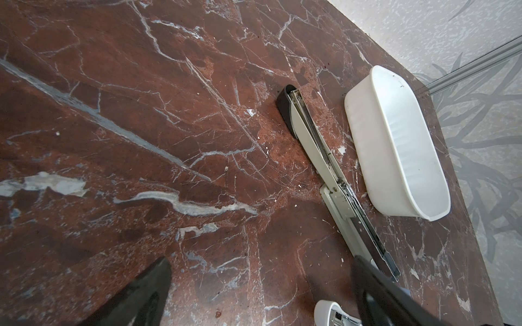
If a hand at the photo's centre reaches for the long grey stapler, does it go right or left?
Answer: right
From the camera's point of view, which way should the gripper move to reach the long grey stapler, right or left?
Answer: right
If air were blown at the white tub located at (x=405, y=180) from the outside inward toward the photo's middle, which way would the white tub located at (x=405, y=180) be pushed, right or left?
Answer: left
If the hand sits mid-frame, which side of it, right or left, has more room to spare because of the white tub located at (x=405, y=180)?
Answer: left
